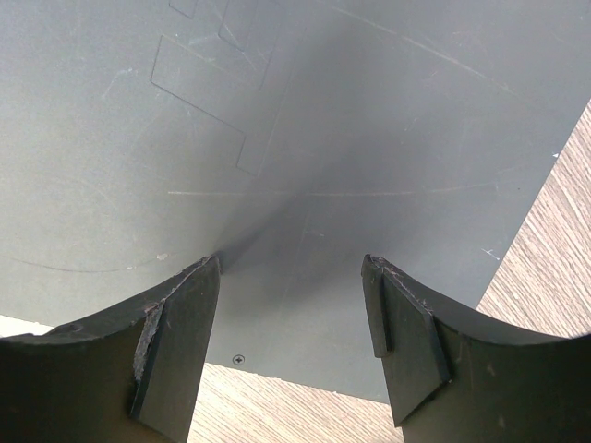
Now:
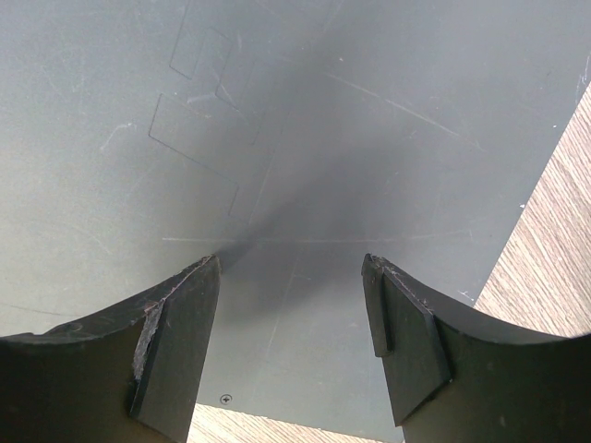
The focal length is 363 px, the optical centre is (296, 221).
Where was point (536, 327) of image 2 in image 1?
[567, 296]
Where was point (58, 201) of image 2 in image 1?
[62, 153]
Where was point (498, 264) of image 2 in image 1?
[526, 225]
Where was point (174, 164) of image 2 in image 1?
[177, 113]
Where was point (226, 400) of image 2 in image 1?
[239, 360]
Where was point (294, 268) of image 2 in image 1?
[305, 223]
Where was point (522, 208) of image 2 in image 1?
[555, 158]
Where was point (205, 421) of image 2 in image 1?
[221, 385]
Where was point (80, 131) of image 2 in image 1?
[80, 78]
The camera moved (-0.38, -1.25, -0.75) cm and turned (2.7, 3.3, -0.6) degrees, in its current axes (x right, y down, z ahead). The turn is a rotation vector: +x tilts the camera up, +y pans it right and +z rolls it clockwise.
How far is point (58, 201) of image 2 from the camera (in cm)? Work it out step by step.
In image 1: (62, 153)
Lens distortion: small
Without the rotation = (62, 153) rotated by (-2.7, -3.3, 0.6) degrees = (34, 166)
Parallax in y = 166 - 201 = -35 px
Pixels from centre = 166 - 221 = -55 px
Depth = (focal length * move down - pixels from centre * move ahead) / parallax = (363 * (-1.25) - (-55) * (-0.75)) / (-35) = (-453.75 - 41.25) / (-35) = -495 / (-35) = 14.1 cm
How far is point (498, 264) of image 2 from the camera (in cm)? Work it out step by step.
In image 1: (526, 225)
Lens distortion: small
Without the rotation = (526, 225) rotated by (-2.7, -3.3, 0.6) degrees = (498, 244)
Parallax in y = 244 - 264 = -20 px
Pixels from centre = 244 - 221 = 23 px
Depth = (focal length * move down - pixels from centre * move ahead) / parallax = (363 * (-1.25) - 23 * (-0.75)) / (-20) = (-453.75 - (-17.25)) / (-20) = -436.5 / (-20) = 21.8 cm
